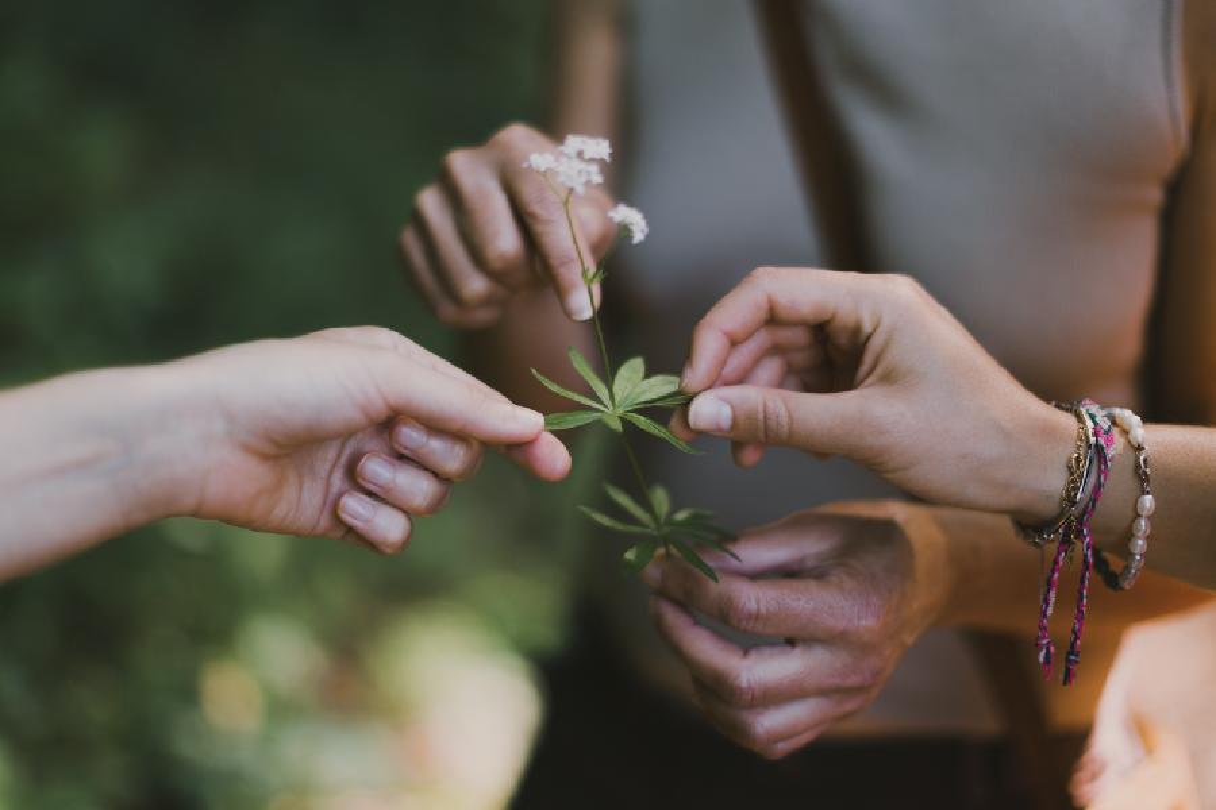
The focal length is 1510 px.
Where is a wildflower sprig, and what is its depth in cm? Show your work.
Location: (622, 386)
Endpoints: (569, 135), (715, 581)
Size in the image = sqrt((715 - 569)^2 + (581 - 135)^2) = 469 px
Actual size: about 20.4 cm
Distance from the camera = focal length * actual size / size in the image = 1510 * 20.4 / 469 = 65.7 cm
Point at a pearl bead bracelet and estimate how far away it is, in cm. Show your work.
Location: (1142, 506)
Endpoints: (1127, 589), (1138, 416)
Size in the image = sqrt((1138 - 1127)^2 + (589 - 416)^2) = 173 px
Actual size: about 7.2 cm
Distance from the camera = focal length * actual size / size in the image = 1510 * 7.2 / 173 = 62.8 cm
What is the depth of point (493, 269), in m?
0.741
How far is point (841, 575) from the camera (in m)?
0.689
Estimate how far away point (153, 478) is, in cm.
60.9
